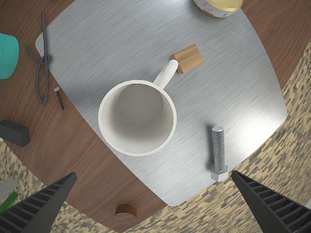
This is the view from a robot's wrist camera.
how far forward must the claw go to be level with the block seen at (x=187, y=58)
Roughly 4.9 inches ahead of the tips.

For the next grasp on the mug seen at (x=139, y=115), shift left or shift right?
Should be left.

Up or down, and how much, to bring the fingers in line with the block seen at (x=187, y=58) in the wrist camera picture?
Shift 3.5 inches up to line up.

After a 8 inches push forward along its pointing axis, is the end effector still shy of the bolt seen at (x=219, y=155)? True or false?
false

After a 13 inches push forward along its pointing axis, is the end effector still shy of the mug seen at (x=139, y=115)? True or false?
false

